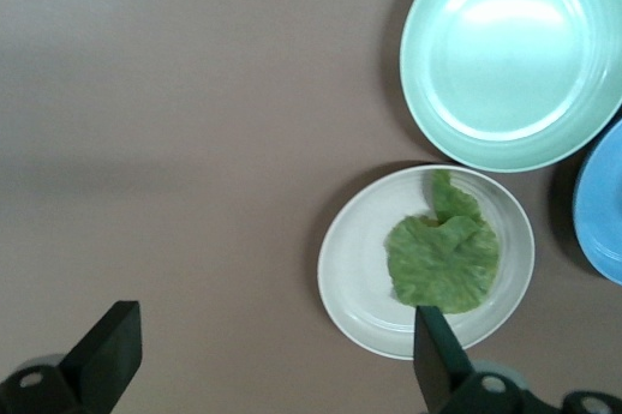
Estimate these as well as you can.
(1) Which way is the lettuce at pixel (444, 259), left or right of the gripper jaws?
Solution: right
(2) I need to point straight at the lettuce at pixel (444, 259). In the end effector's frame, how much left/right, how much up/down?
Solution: right: 13.7 cm and down: 6.1 cm
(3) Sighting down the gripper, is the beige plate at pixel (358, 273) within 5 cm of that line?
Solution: no
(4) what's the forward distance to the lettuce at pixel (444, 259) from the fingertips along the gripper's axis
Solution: 26.2 cm
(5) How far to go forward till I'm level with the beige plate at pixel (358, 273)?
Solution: 27.0 cm
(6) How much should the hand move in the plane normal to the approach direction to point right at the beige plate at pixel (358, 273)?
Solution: right: 5.8 cm and down: 7.6 cm
